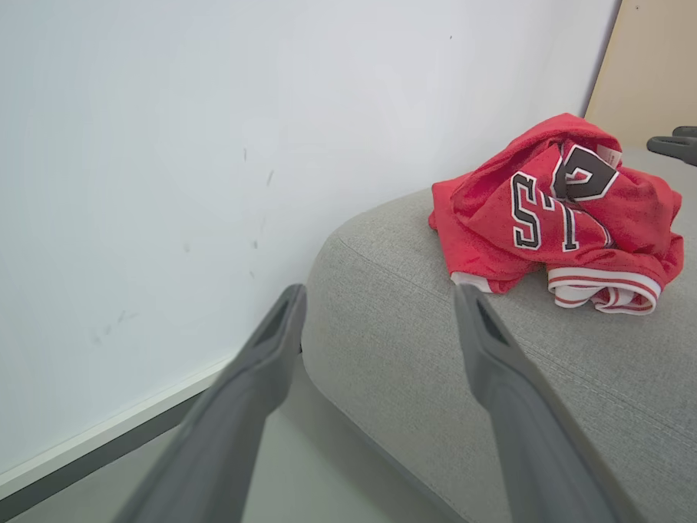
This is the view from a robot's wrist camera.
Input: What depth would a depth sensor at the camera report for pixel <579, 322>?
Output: 12 in.
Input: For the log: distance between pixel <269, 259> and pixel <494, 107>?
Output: 25 in.
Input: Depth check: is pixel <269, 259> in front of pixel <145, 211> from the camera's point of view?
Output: No.
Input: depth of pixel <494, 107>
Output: 33 in.
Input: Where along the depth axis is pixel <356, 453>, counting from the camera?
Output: 21 in.
